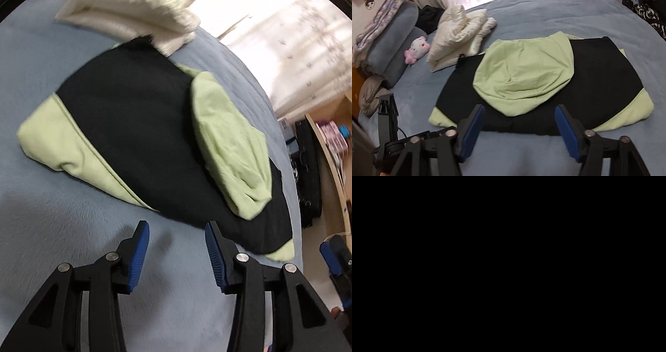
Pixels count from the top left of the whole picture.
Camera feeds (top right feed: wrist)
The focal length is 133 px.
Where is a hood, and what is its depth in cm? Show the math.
Location: (525, 70)
Edge pixels: (472, 82), (574, 68)
Size in pixels = sqrt((574 - 472)**2 + (82 - 68)**2) = 103 px
Physical size ~ 25.5 cm
Depth = focal length * physical size / size in pixels = 133 * 25.5 / 103 = 32.9 cm
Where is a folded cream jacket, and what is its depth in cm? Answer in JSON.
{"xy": [459, 36], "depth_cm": 42.9}
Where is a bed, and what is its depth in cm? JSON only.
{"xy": [562, 9], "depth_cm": 59.6}
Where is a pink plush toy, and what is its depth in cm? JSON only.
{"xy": [416, 49], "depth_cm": 67.6}
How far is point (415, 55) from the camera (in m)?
0.681
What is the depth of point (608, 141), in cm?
6.4
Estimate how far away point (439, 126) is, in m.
0.294
